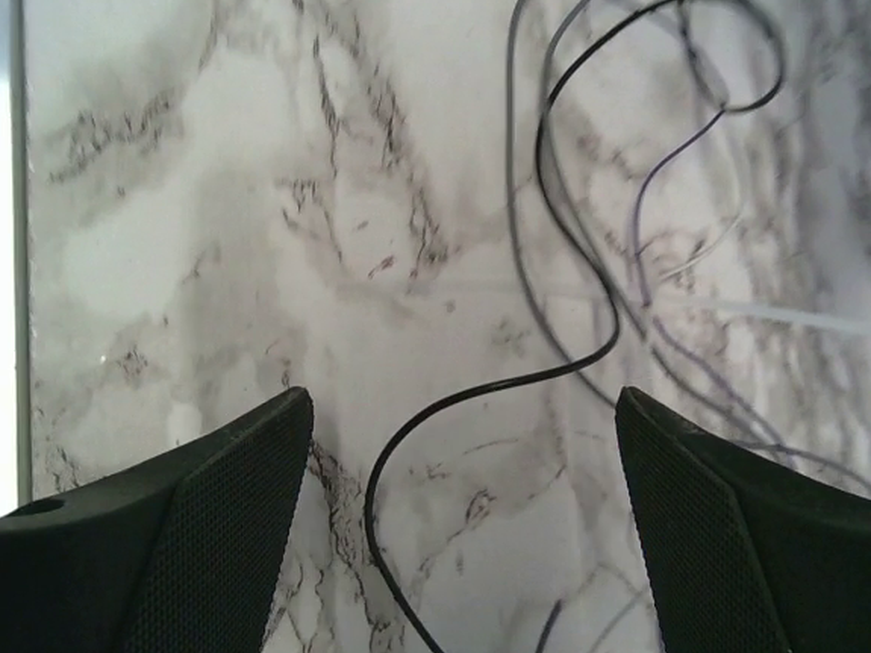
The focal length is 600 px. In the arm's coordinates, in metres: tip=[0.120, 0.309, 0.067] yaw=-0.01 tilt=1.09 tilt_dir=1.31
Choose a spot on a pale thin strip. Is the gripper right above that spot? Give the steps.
Pale thin strip: at (835, 320)
Where the gripper would land: (391, 410)
Error right in the image ≈ 0.238 m
Error up in the image ≈ 0.047 m
Image right, in the arm's axes = (cos(yaw), sin(yaw)) = (cos(-0.01), sin(-0.01)) = (1.000, -0.010)
Image up, in the arm's axes = (-sin(yaw), cos(yaw)) = (0.010, 1.000)
Move = error right × image right + error up × image up = 0.238 × (1.000, -0.010) + 0.047 × (0.010, 1.000) = (0.238, 0.045) m
Target = tip + move = (0.120, 0.309) + (0.238, 0.045) = (0.358, 0.354) m
Distance to move = √(0.238² + 0.045²) = 0.242 m
Lined up (within 0.02 m)? 0.242 ≥ 0.02, so no
